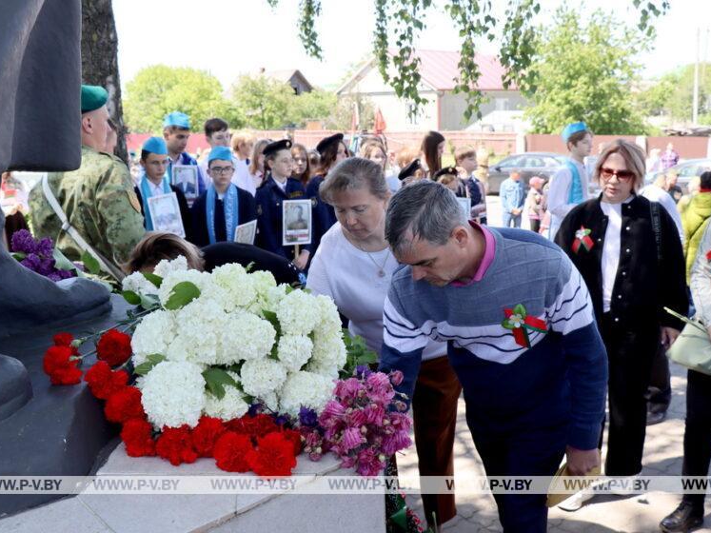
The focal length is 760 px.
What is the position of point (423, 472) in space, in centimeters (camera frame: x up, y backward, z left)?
(-96, -355, -31)

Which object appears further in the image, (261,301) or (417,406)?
(417,406)

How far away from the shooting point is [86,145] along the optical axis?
3668 millimetres

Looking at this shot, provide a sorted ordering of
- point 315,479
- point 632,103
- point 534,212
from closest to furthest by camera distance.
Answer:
point 315,479 → point 534,212 → point 632,103

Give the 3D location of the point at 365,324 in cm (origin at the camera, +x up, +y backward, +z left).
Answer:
(-25, -328, -4)

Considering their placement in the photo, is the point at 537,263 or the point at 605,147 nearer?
the point at 537,263

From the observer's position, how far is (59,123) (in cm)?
233

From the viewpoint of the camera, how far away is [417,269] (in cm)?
238

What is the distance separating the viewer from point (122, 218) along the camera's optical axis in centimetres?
360

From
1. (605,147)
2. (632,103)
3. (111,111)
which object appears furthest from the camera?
(632,103)

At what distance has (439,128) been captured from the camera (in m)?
55.9

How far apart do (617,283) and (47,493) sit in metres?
2.96

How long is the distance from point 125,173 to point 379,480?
2.21m

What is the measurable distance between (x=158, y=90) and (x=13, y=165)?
72976 millimetres

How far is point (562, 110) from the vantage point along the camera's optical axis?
1384 inches

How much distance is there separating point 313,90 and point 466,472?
2877 inches

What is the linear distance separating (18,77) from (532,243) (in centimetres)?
161

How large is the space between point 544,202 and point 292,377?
1064cm

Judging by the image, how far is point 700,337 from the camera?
3546 millimetres

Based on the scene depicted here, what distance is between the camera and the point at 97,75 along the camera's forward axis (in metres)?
5.07

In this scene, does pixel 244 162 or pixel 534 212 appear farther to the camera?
pixel 534 212

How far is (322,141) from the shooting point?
6.70m

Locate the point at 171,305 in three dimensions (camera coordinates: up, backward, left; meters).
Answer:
(-0.11, -2.16, 0.52)
